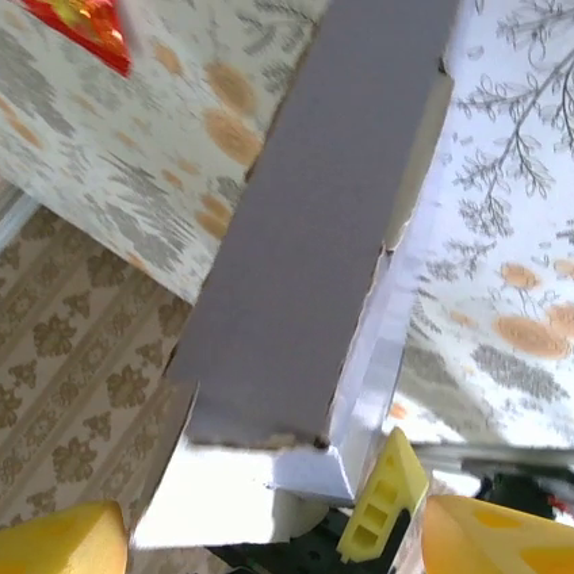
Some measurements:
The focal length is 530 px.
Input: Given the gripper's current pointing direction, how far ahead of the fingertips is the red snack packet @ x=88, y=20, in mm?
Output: 206
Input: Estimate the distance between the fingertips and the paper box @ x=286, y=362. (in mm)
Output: 29
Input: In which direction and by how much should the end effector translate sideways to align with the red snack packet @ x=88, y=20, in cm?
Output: left: 8.2
